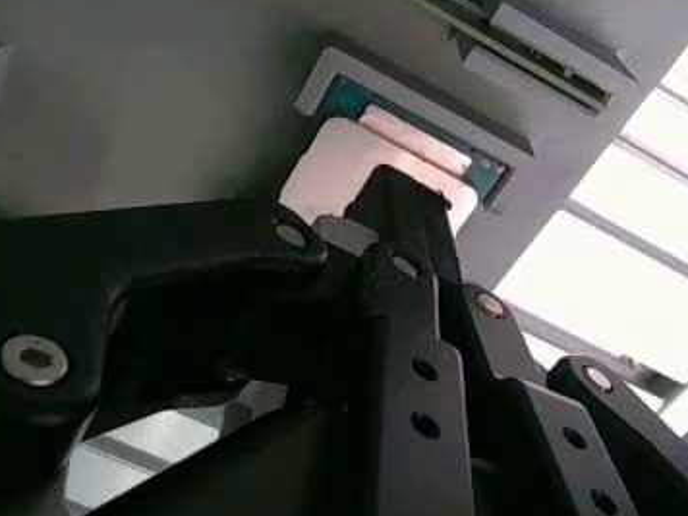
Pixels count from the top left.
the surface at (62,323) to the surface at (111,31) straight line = 0.126 metres
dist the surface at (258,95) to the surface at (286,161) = 0.019 metres
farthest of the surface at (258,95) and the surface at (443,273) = The surface at (258,95)
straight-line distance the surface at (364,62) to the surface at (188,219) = 0.082 metres
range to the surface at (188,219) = 0.106 metres
